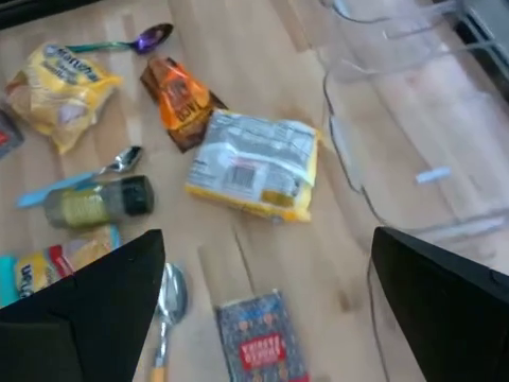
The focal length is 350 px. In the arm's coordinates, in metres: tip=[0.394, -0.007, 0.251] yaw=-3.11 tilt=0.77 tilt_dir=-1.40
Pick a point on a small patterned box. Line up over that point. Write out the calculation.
Small patterned box: pixel (262, 342)
Spot straight below the gripper: (286, 303)
Gap right in the image: about -0.022 m
Gap up in the image: about -0.031 m
Image right, in the arm's axes = (cos(yaw), sin(yaw)) = (cos(-3.11), sin(-3.11)) = (-1.000, -0.032)
Image up, in the arm's axes = (-sin(yaw), cos(yaw)) = (0.032, -1.000)
Move = gap right * image right + gap up * image up = -0.022 * (-1.000, -0.032) + (-0.031) * (0.032, -1.000) = (0.021, 0.032) m
Goal = tip + move = (0.394, -0.007) + (0.021, 0.032) = (0.415, 0.025) m
Distance to move = sqrt(0.021^2 + 0.032^2) = 0.038 m
Lined up before moving (within 0.02 m)? 0.038 >= 0.02, so no
